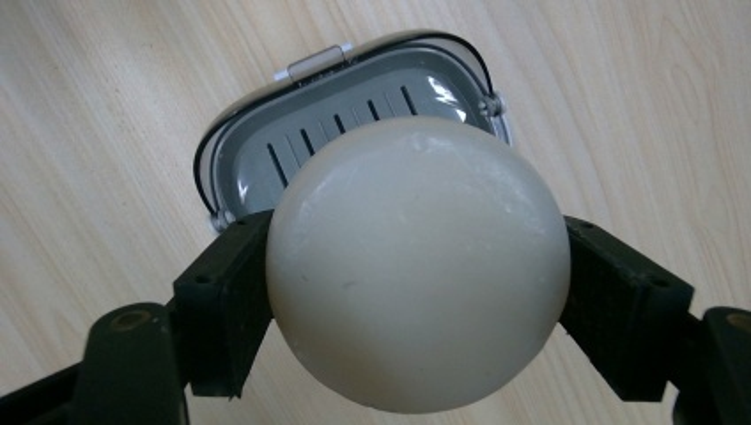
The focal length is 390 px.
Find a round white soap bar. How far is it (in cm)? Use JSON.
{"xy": [418, 262], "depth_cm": 7.7}
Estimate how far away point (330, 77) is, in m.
0.17
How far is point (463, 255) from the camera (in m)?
0.08
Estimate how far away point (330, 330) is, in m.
0.08
